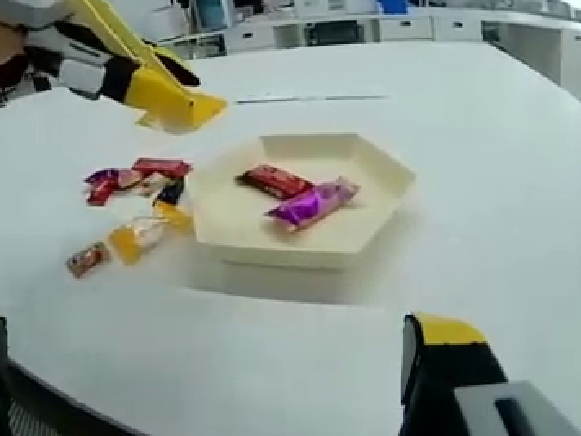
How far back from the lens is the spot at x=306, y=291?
24.6 cm

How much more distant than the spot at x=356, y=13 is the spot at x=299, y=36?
61.1 cm

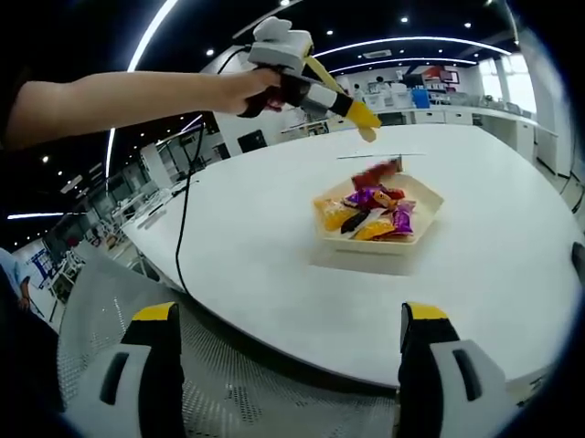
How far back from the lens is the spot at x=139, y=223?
92.9 cm

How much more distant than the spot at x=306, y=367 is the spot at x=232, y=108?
7.0 cm

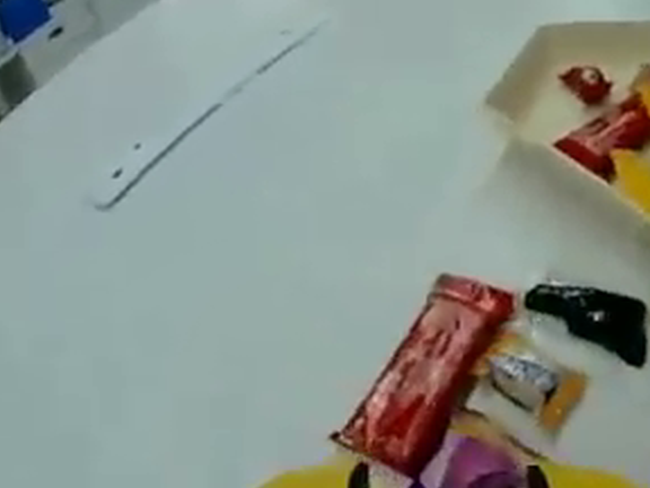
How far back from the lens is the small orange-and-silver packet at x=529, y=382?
14.9 cm

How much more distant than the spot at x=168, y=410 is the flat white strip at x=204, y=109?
19.0 cm

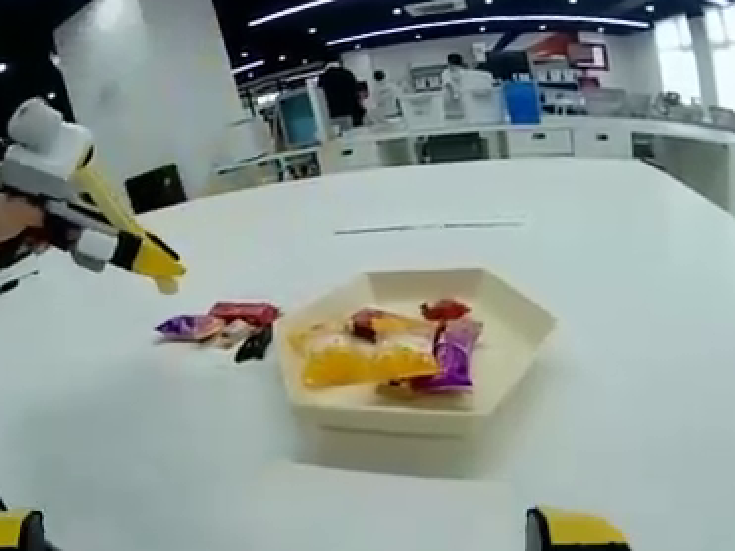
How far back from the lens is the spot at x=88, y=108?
263.7 cm

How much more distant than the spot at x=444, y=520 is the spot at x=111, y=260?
10.8 cm

